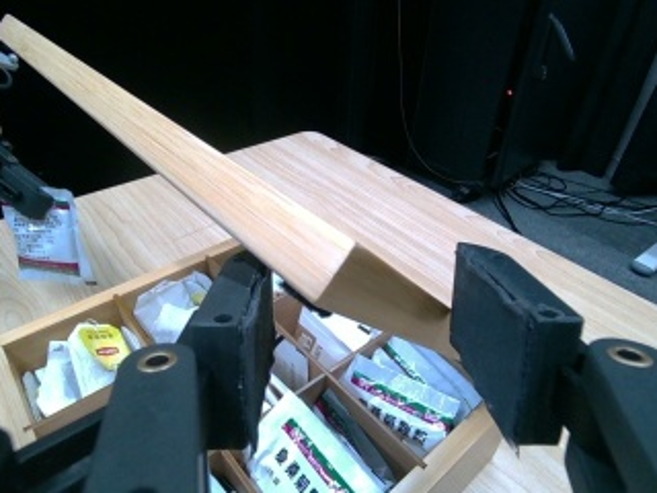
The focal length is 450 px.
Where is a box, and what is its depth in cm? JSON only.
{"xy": [446, 469], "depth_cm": 20.9}
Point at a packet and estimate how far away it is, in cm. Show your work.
Location: (52, 259)
Edge pixels: (17, 247), (79, 232)
Span in the image = √((79 − 17)² + (247 − 232)²) = 64 px
True span ≈ 5.3 cm
Distance from the camera = focal length × true span ÷ span in the image = 450 × 5.3 ÷ 64 = 37.3 cm
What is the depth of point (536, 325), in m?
0.069
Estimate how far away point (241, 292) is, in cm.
8.1
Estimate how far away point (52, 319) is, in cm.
27.9
